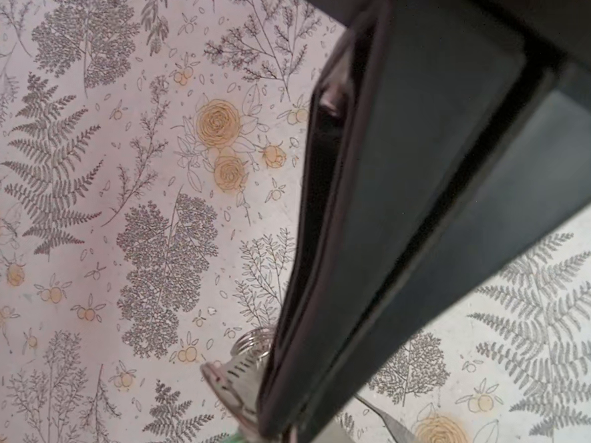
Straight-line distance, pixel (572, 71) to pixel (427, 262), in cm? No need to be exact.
3 centimetres
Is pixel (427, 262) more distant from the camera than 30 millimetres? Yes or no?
yes
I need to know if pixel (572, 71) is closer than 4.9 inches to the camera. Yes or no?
yes
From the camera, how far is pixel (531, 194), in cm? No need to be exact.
7 centimetres
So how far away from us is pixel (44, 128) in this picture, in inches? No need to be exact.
16 inches
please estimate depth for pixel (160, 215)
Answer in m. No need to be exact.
0.38 metres
